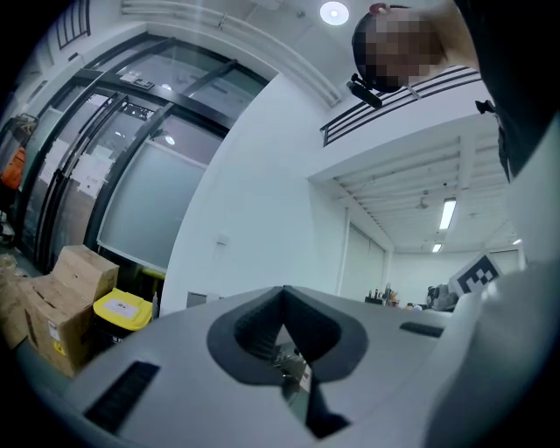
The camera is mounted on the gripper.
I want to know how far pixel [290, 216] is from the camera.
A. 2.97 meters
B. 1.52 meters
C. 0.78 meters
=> B
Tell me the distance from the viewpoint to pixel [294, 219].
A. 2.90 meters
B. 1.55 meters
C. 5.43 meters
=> B
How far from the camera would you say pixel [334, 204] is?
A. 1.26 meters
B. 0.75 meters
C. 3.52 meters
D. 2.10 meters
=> D
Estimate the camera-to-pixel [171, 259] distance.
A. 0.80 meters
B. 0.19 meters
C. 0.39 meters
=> A
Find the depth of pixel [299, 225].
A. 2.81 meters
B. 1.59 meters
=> B
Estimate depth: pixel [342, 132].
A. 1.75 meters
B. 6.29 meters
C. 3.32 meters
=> A
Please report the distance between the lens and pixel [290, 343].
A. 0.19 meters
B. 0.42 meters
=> B
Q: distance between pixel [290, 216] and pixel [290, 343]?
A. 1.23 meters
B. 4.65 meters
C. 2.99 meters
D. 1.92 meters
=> A
